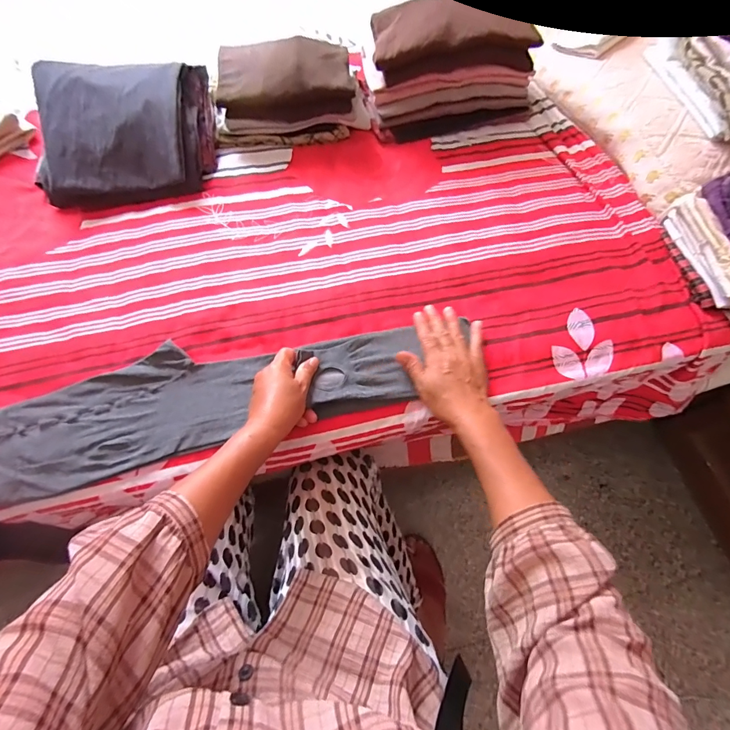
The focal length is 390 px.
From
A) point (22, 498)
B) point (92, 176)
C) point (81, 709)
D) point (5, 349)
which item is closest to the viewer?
point (81, 709)

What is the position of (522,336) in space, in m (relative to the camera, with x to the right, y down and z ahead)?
(0.223, -0.041, 0.548)

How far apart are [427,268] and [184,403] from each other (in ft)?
1.275

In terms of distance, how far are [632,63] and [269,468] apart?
3.076 feet

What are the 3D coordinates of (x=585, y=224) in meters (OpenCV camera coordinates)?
(0.352, -0.225, 0.619)

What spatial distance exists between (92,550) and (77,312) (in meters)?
0.400

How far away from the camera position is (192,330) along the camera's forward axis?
0.539 meters

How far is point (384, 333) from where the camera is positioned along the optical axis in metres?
0.544

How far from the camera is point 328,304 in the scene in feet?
1.834

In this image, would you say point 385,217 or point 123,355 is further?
point 385,217

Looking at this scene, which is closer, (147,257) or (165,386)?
(165,386)

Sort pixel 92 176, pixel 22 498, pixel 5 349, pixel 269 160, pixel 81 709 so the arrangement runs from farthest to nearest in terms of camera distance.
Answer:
pixel 269 160, pixel 92 176, pixel 5 349, pixel 22 498, pixel 81 709

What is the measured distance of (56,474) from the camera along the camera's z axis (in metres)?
0.470

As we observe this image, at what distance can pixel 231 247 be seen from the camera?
1.972 feet

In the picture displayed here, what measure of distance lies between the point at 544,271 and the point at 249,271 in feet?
1.453

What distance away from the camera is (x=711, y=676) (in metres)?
0.757

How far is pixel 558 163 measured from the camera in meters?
0.692

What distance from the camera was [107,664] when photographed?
9.86 inches

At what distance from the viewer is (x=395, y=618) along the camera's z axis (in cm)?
42.8

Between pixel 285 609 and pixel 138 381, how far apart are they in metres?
0.336

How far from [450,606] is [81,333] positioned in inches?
33.07

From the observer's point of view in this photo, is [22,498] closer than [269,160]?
Yes

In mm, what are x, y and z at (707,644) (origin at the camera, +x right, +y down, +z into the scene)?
(690, 565, 783)
